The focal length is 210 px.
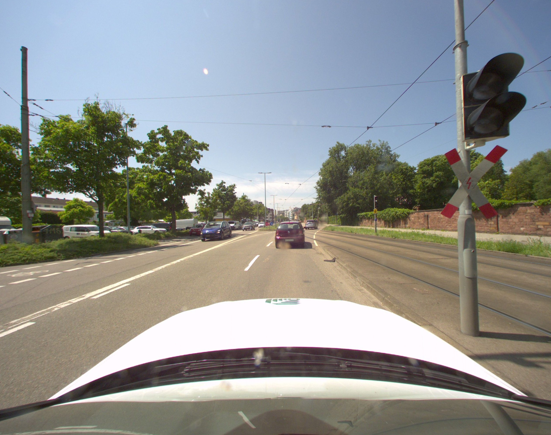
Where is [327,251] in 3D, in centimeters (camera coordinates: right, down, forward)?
(233, 149, 937)

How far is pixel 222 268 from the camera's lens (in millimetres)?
6965

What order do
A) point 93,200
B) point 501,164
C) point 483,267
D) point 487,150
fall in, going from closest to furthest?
point 487,150
point 483,267
point 93,200
point 501,164

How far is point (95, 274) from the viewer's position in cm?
675

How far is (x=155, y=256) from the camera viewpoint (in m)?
9.78

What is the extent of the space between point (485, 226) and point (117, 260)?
22835 mm

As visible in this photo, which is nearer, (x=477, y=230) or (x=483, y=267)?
(x=483, y=267)

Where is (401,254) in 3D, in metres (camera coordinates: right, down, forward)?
(5.10, 1.46, 8.47)

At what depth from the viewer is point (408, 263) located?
655 centimetres

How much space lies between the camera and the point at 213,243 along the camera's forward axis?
15.3 meters

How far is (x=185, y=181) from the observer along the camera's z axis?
25.4 m

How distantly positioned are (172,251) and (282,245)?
596cm

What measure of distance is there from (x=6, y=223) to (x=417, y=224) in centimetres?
4639

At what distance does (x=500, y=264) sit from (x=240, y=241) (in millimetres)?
13519

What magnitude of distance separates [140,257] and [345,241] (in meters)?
11.7

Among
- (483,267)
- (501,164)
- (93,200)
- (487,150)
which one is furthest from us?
(501,164)

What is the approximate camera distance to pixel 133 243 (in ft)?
48.9

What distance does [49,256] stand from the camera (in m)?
10.2

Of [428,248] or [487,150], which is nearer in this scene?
[487,150]

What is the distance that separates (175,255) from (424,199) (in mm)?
77326

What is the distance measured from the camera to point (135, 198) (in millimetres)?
19294

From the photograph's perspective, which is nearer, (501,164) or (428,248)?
(428,248)

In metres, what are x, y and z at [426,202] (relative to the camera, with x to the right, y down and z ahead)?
(47.89, -4.53, 66.09)
